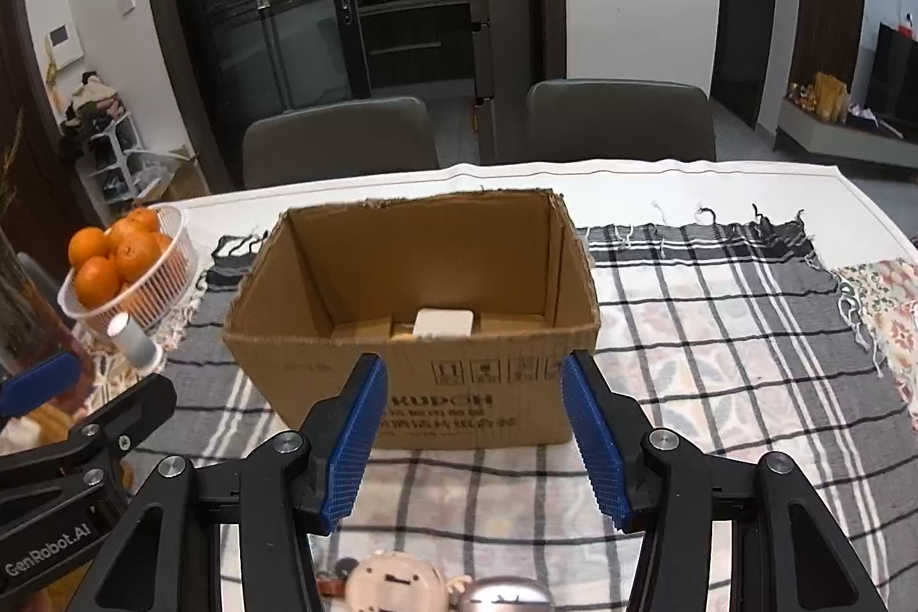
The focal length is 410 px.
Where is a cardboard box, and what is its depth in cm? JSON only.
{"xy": [338, 285], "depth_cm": 38.0}
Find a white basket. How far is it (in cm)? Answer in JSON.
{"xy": [148, 300], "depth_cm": 41.8}
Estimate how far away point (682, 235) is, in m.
0.495
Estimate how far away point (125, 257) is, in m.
0.386
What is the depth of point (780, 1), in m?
1.735
